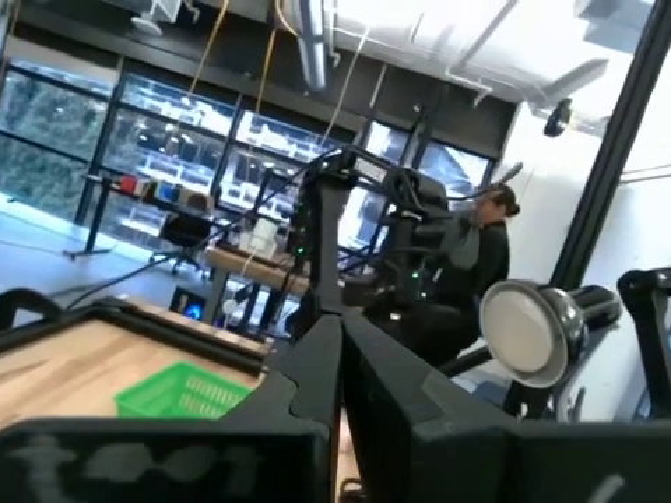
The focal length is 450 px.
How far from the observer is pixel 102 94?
443.5 centimetres

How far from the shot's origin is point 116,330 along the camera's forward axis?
75.2 centimetres

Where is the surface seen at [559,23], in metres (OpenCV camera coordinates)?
(1.473, -1.508, 3.089)

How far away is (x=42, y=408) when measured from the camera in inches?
18.14

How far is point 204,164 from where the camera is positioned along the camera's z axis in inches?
174.16

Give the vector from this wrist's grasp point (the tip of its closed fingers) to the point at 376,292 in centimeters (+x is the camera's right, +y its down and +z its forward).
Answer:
(5.2, 3.6, 51.4)

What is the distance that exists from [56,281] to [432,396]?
4.099 m

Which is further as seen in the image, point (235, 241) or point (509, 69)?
point (509, 69)

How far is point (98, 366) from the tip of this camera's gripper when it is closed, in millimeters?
605

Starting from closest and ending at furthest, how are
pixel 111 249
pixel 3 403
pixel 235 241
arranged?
1. pixel 3 403
2. pixel 235 241
3. pixel 111 249

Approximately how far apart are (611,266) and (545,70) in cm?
159.8

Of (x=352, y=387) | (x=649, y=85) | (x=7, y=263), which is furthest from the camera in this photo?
(x=7, y=263)

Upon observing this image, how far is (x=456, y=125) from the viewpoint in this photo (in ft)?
13.873

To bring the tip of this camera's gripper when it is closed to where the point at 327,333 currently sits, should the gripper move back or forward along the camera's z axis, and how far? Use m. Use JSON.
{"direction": "back", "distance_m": 0.018}

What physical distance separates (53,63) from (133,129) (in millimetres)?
1110

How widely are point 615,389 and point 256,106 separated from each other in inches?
145.28

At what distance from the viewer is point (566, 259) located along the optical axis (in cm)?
76.3

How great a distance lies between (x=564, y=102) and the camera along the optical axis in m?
3.694

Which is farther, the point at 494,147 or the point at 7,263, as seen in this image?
the point at 494,147

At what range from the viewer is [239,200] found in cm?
438.9

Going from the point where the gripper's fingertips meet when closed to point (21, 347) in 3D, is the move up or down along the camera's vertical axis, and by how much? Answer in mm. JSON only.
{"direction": "down", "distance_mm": 108}

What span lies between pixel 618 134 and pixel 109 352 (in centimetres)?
86.4

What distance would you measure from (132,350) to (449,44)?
3.740m

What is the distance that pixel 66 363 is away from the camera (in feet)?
1.883

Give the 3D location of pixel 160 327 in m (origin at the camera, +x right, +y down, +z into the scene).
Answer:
(-0.321, 0.139, 0.803)

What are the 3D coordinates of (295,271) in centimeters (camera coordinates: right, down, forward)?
(-20.7, 10.3, 228.7)
